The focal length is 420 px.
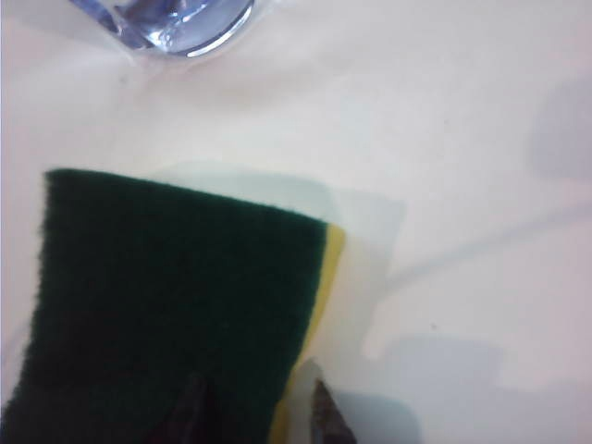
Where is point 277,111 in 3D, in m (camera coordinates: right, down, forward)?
(-0.007, -0.032, 0.123)

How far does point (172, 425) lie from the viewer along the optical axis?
80 millimetres

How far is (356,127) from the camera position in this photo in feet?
0.383

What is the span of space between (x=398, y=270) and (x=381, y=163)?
2.9 centimetres

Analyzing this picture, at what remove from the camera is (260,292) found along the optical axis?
0.369ft

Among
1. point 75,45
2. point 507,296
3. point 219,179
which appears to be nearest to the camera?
point 507,296

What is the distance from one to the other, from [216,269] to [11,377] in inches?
3.29

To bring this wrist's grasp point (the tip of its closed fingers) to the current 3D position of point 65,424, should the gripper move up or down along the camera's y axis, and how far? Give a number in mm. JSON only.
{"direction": "down", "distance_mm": 22}

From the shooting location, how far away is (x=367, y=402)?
108mm

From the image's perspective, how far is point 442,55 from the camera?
11.3 centimetres

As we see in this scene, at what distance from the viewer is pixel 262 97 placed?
4.94 inches

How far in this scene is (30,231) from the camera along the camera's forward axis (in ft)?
0.466

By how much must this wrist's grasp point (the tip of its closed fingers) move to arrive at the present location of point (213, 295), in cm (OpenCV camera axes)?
(-1.5, -1.7, 1.9)

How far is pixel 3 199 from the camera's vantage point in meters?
0.147

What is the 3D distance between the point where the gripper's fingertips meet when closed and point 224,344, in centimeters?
2.1

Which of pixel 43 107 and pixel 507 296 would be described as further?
pixel 43 107

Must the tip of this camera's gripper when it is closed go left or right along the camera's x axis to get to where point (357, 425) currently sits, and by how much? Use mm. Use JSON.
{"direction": "right", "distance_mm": 23}

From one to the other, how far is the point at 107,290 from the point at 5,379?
53 mm

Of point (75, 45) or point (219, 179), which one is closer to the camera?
point (219, 179)

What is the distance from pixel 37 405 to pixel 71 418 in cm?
1.4

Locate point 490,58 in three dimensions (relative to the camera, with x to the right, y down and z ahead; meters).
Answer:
(0.049, -0.042, 0.109)

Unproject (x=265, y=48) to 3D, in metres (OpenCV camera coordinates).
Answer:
(-0.011, -0.052, 0.127)

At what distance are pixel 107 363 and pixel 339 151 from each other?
90mm

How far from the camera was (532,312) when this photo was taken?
0.329 ft

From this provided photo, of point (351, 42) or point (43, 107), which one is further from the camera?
point (43, 107)

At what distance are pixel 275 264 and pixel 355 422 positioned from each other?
4.5cm

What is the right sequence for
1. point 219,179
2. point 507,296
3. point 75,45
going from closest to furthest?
1. point 507,296
2. point 219,179
3. point 75,45
